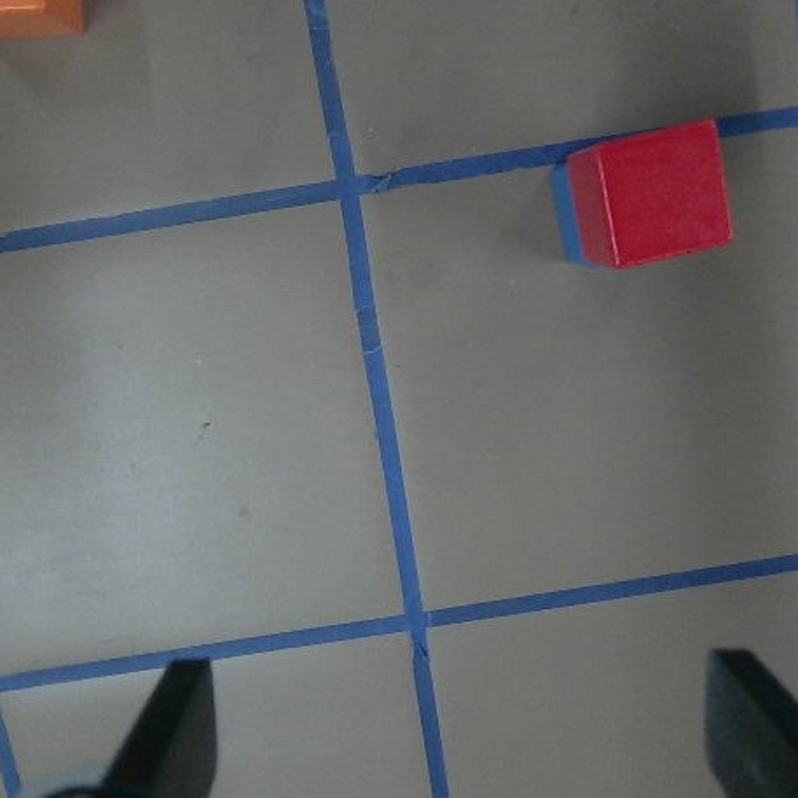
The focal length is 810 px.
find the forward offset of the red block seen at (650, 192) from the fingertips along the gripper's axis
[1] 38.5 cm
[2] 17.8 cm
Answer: 2
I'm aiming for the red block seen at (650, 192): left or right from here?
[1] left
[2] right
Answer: 2
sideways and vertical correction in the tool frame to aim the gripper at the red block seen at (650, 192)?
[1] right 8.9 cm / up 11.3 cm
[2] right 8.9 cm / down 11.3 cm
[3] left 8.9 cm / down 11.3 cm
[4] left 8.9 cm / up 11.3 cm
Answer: 1
